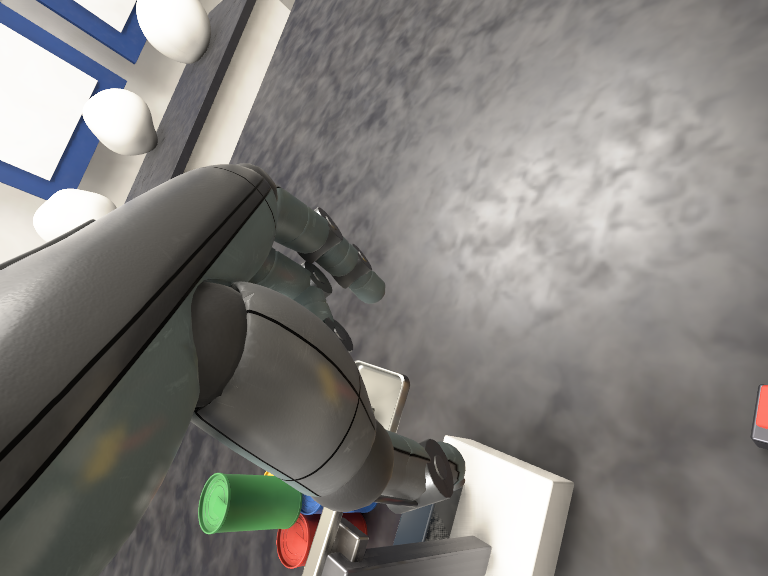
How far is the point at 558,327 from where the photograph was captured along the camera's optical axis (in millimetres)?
430

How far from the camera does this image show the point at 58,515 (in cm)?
5.3

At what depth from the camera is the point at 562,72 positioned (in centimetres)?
53.5

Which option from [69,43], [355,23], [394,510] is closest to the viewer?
[394,510]

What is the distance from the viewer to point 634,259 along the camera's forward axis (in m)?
0.40

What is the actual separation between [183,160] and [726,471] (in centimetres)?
207.3

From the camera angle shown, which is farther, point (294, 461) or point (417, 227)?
point (417, 227)

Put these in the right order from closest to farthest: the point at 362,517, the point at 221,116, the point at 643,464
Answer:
the point at 643,464 → the point at 362,517 → the point at 221,116

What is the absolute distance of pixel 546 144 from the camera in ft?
1.69

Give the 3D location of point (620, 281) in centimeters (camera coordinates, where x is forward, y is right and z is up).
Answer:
(40.5, 22.6, 0.6)

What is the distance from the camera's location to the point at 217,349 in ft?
0.27

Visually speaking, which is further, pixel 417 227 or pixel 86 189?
pixel 86 189

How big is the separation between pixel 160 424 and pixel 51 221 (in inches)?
86.75

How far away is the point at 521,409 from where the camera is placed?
42.7cm

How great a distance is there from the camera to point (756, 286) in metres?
0.34

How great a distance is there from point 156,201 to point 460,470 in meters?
0.14

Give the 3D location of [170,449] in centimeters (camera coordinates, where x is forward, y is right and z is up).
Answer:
(7.0, -3.5, -2.7)

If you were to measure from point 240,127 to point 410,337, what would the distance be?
75.77 inches

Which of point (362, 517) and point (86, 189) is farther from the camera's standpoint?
point (86, 189)

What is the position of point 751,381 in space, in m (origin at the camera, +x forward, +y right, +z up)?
(0.319, 0.276, -0.070)

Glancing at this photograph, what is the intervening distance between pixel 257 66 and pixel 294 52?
3.722ft

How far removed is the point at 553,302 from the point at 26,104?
11.376 feet

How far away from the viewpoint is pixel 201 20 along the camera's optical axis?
6.882ft
